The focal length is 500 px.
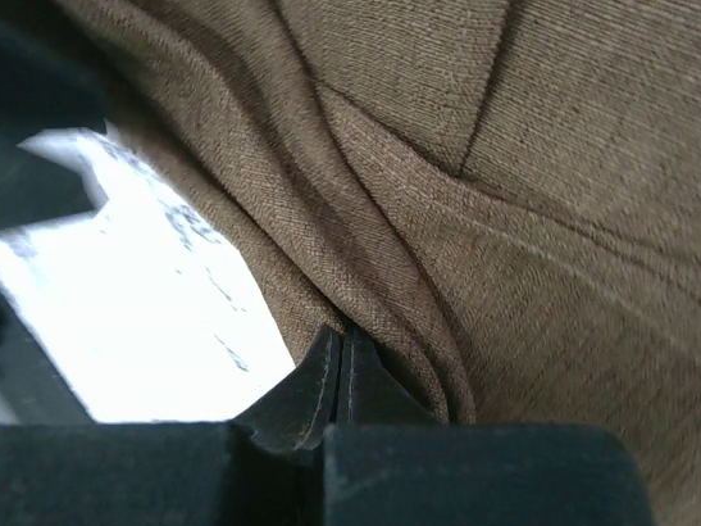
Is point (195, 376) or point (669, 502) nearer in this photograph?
point (669, 502)

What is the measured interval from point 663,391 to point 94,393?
305 millimetres

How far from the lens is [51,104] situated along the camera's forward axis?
0.117 m

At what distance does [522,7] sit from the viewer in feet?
0.328

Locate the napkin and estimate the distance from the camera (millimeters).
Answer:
[556,150], 105 millimeters

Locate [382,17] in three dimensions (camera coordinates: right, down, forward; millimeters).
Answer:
(7, -56, 115)

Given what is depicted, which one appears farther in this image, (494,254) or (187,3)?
(187,3)

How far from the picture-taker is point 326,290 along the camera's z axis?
0.432 feet

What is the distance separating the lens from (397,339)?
126 mm

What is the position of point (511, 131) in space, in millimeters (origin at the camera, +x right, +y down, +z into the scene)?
(35, -29, 109)

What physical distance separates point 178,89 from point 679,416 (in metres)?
0.151

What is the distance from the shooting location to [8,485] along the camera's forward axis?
3.2cm

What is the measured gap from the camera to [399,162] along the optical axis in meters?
0.123

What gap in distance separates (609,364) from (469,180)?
0.175 feet

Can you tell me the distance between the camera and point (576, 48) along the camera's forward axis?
98 mm

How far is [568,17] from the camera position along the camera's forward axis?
96 millimetres

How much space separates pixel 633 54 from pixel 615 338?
59 mm

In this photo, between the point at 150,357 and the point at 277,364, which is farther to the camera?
the point at 150,357
